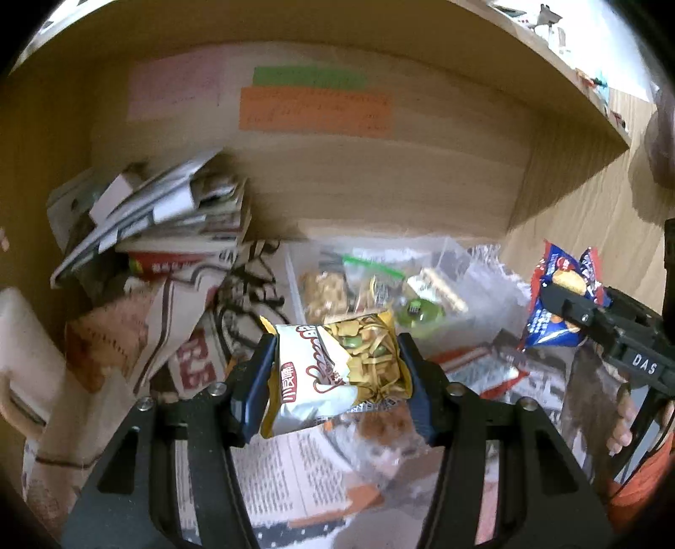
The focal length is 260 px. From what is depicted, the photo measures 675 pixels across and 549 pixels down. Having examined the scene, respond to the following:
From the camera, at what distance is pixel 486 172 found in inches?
15.25

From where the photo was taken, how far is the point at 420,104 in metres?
0.304

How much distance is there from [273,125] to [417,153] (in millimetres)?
214

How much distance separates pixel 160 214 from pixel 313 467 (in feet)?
0.813

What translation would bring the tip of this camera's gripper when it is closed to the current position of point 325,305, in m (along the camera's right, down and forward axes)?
(-0.012, 0.001, 0.150)

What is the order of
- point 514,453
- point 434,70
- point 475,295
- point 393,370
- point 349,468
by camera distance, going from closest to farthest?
point 514,453 < point 393,370 < point 349,468 < point 434,70 < point 475,295

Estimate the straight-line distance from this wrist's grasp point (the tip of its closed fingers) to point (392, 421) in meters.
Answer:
0.137

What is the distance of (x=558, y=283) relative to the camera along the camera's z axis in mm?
127

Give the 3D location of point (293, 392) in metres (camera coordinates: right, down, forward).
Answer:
(-0.016, 0.045, 0.088)

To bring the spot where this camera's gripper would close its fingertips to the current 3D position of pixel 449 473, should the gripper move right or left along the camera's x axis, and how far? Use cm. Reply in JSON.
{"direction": "right", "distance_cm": 2.5}

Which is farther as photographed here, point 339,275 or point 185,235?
point 339,275

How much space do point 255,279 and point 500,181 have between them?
1.518 feet

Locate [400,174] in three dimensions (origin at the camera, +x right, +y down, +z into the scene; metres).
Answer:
(0.098, -0.152, 0.371)

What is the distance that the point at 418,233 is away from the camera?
443mm

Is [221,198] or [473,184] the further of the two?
[473,184]

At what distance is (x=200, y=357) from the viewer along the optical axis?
234 mm

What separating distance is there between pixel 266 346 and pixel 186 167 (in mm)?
217

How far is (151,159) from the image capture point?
27.3cm

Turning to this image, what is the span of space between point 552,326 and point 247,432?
0.608 ft

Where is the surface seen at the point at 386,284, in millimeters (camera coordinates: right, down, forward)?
(58, 14, 302)

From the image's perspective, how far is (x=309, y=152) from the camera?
329 mm

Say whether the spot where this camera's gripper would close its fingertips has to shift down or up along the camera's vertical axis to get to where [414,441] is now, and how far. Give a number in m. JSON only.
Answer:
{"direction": "down", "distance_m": 0.117}

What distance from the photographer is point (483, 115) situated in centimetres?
32.0

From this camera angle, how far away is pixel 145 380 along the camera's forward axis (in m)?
0.192

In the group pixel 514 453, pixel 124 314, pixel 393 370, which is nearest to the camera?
pixel 514 453

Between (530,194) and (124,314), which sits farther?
(530,194)

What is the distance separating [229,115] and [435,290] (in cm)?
35.8
